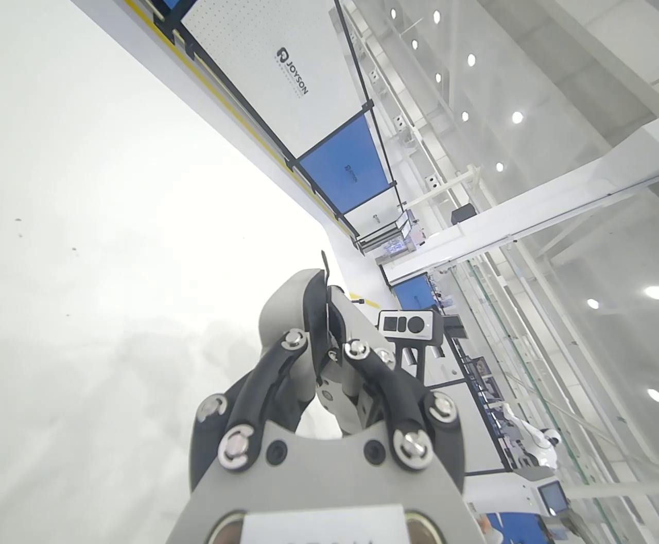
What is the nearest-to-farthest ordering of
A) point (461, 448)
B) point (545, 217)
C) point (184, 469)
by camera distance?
point (461, 448) → point (184, 469) → point (545, 217)

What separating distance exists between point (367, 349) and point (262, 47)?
192.1 cm

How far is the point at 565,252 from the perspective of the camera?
11.211 ft

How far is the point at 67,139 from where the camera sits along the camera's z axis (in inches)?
7.04

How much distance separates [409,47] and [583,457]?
25.077 ft

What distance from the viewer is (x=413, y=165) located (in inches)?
166.28

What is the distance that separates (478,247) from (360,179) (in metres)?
1.870

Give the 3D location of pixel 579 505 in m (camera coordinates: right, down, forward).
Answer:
(4.164, 3.706, 3.690)

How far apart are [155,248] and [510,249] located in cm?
507.4

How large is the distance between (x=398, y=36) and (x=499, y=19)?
1944 millimetres

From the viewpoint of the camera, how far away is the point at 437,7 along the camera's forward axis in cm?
354.5

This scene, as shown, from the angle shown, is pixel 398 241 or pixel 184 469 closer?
pixel 184 469

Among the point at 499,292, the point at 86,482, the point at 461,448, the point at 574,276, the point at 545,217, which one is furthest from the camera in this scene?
the point at 499,292

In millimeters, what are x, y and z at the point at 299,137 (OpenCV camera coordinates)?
(-195, -1173, 1923)

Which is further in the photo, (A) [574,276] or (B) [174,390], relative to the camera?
(A) [574,276]

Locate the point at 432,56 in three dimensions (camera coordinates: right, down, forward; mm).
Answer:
(1898, -3828, 3983)

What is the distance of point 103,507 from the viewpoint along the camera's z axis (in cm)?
13.0

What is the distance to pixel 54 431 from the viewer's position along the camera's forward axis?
12.4 cm

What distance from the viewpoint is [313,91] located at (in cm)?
163.7

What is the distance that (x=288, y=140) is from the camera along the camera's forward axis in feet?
6.300

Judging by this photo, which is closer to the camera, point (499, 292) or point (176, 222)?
point (176, 222)

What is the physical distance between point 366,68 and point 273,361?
569.4 cm

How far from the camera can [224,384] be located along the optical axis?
228mm
